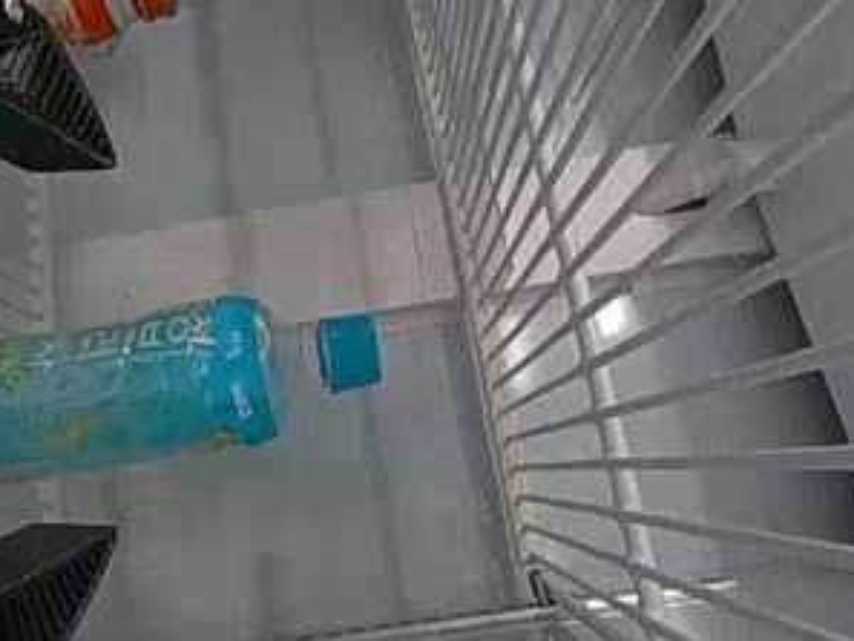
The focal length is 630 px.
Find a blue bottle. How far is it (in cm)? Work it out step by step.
Position in the image: (110, 395)
Opposite edges: (71, 335), (92, 465)
Size in the image = sqrt((92 - 71)^2 + (465 - 335)^2) = 132 px
Real size ≈ 5.2 cm
Distance = focal length * real size / size in the image = 630 * 5.2 / 132 = 24.8 cm
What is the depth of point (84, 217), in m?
0.440
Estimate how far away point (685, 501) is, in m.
0.385
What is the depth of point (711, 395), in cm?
39.4
